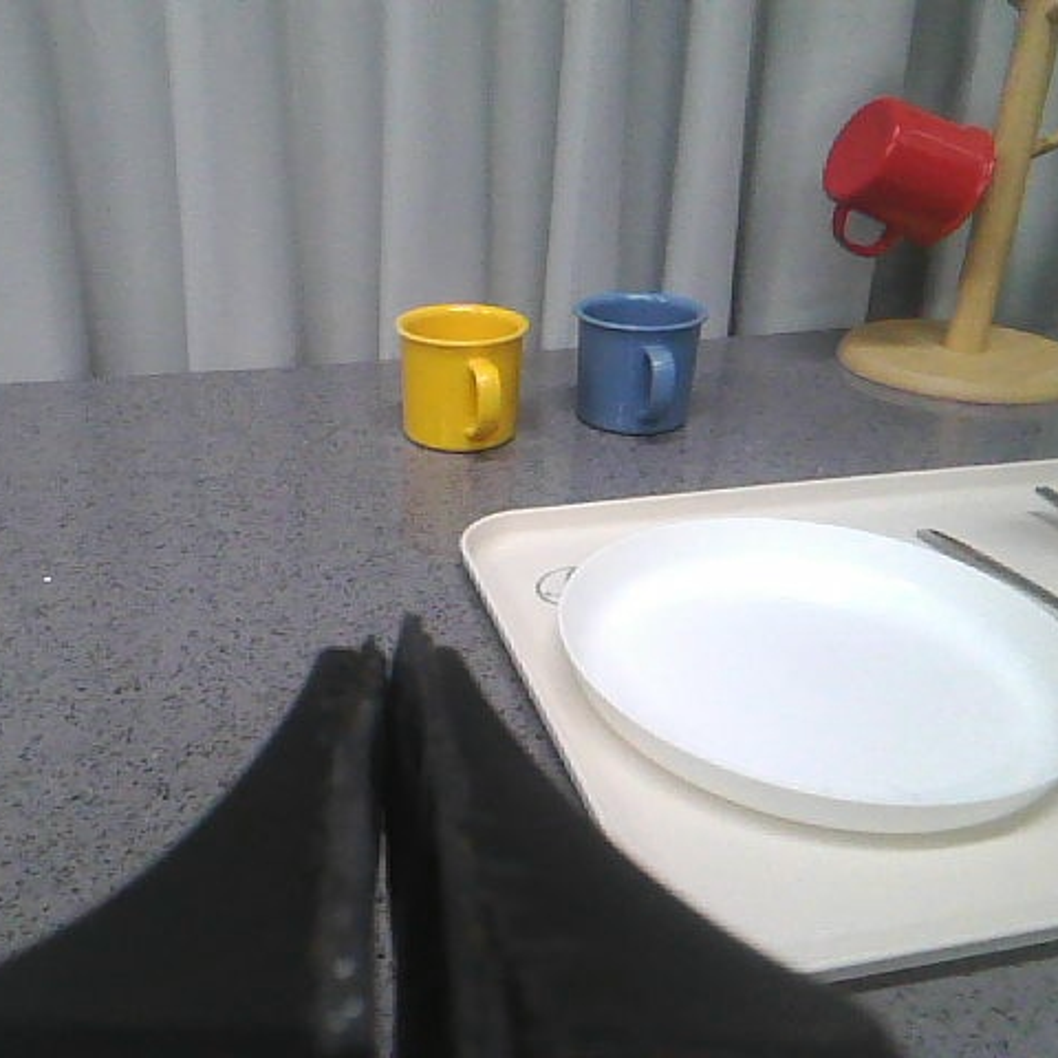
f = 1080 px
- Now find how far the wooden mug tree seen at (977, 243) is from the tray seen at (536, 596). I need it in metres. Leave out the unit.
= 0.447
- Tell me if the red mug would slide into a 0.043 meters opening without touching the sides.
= no
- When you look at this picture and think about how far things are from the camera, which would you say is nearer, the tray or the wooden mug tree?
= tray
